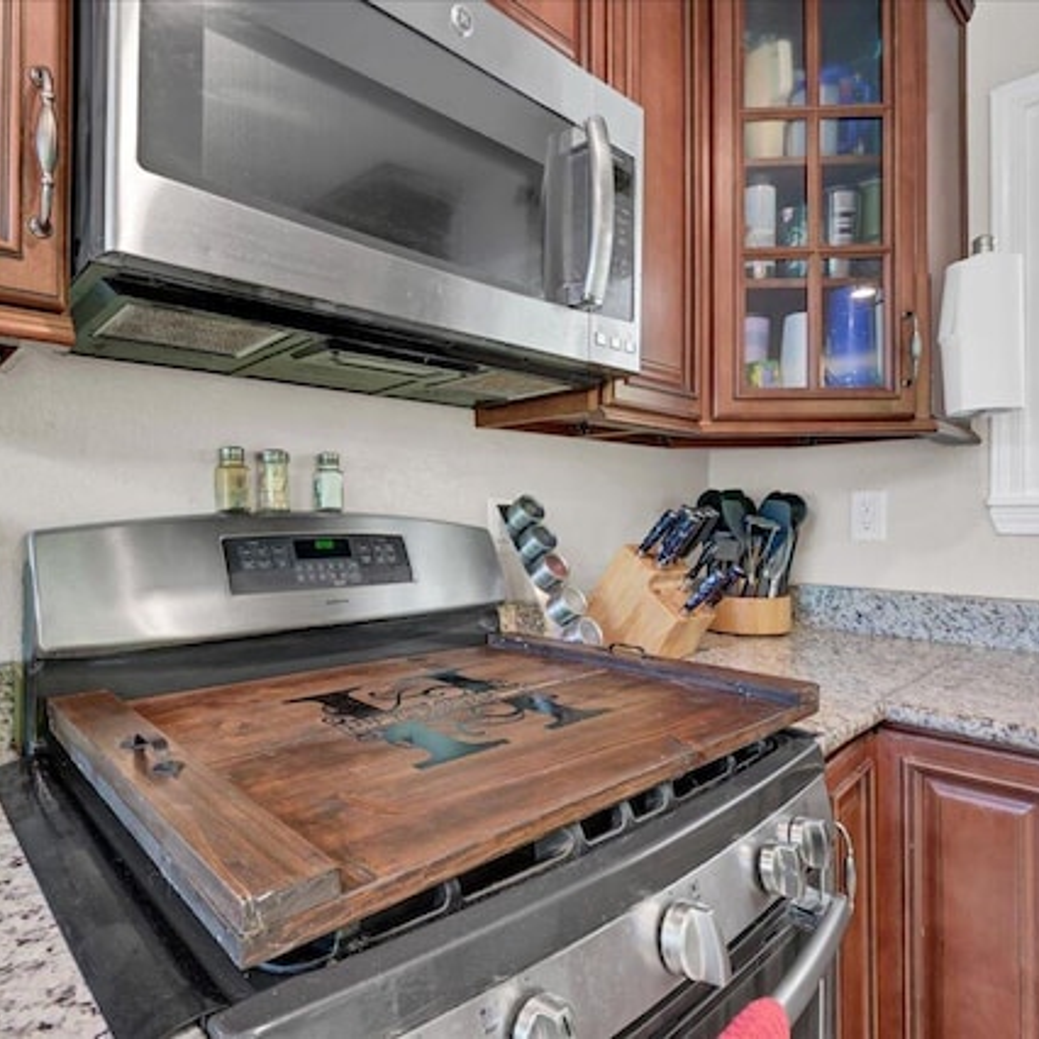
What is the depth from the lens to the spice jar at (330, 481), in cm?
115.1
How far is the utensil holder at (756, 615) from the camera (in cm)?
168.3
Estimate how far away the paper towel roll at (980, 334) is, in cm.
144.0
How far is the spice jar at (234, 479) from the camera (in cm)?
106.1
